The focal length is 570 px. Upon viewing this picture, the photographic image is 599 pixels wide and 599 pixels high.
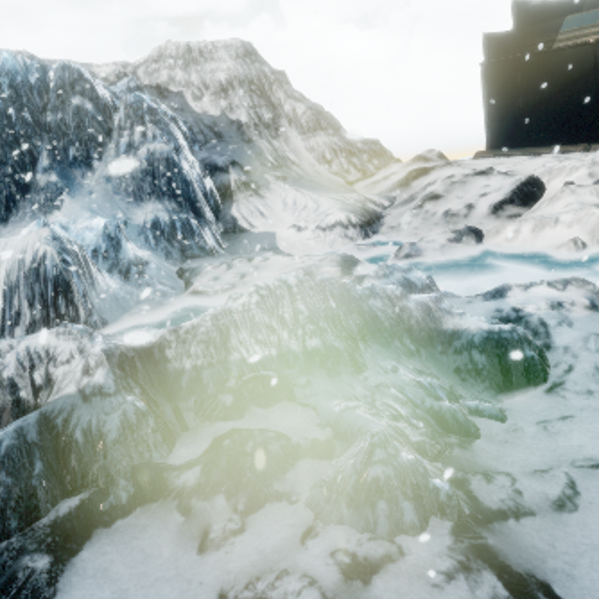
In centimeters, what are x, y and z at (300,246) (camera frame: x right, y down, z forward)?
(4, -113, 1149)

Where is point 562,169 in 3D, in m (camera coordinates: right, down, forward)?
(5.29, -2.64, 10.97)

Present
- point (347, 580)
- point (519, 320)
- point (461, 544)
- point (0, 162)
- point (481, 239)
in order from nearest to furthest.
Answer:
point (347, 580) < point (461, 544) < point (519, 320) < point (481, 239) < point (0, 162)

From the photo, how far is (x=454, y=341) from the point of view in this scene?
16.2 ft

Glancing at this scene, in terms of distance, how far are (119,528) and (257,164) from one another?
42.6ft

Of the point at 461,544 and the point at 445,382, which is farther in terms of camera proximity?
the point at 445,382

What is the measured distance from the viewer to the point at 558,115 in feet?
50.3

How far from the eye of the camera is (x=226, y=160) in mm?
14115

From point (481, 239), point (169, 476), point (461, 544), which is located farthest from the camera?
point (481, 239)

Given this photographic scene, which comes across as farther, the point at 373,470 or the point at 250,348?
the point at 250,348

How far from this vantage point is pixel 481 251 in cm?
970

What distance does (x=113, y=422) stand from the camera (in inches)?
140

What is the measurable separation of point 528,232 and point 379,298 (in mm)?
5414

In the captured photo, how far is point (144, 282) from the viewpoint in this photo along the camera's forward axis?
9.63m

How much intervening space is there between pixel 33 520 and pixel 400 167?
14.0m

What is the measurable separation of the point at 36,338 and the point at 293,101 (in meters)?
14.7

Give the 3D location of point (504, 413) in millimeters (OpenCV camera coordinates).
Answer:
(1518, 809, 4259)

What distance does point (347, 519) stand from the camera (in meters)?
2.94

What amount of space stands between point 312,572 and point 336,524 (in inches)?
12.6

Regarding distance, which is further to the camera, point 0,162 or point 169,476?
point 0,162

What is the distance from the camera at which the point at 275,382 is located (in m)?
3.97

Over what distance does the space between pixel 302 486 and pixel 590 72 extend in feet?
50.1

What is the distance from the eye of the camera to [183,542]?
3.10 metres
